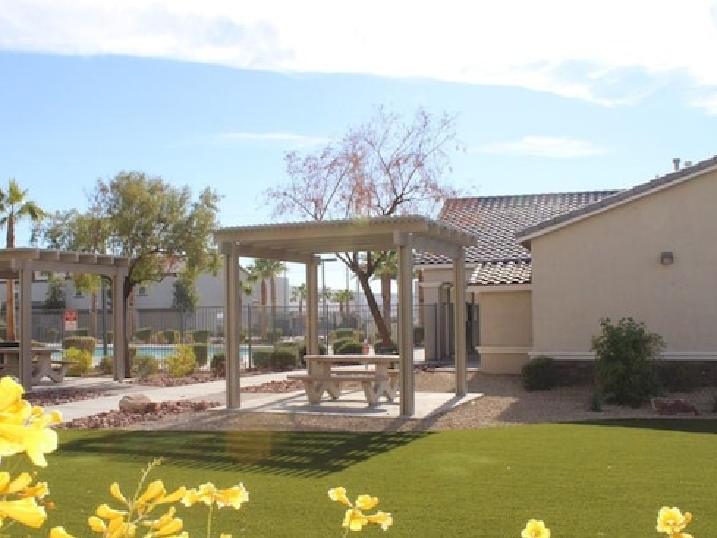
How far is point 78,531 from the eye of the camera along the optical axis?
257 inches

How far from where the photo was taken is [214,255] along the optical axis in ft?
106

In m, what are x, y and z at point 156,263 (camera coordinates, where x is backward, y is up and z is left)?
(-31.08, 0.22, 7.67)

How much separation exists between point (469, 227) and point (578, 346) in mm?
10695

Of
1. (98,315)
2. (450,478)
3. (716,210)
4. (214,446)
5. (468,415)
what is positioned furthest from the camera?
(98,315)

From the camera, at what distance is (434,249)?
15260 mm

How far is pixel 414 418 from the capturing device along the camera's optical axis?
1311 cm

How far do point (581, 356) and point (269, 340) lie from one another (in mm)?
28924

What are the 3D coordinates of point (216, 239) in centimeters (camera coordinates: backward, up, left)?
(-1493, 53, 258)

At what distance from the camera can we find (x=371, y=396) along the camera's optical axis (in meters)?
14.6

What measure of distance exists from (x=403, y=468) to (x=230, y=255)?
7.14m

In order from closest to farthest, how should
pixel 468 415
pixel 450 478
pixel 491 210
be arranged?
pixel 450 478 → pixel 468 415 → pixel 491 210

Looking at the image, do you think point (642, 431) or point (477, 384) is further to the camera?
point (477, 384)

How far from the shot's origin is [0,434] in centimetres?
109

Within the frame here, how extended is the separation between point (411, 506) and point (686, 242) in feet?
38.4

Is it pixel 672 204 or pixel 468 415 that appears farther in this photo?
pixel 672 204

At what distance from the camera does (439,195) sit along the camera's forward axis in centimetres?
2748

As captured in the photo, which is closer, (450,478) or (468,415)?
(450,478)

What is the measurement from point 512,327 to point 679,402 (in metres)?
6.71

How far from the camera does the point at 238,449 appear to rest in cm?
1063

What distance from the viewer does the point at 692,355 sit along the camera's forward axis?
1652 cm

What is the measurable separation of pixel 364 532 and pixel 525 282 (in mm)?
14264

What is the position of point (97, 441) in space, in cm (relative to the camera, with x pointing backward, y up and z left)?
(-1143, -243, 366)
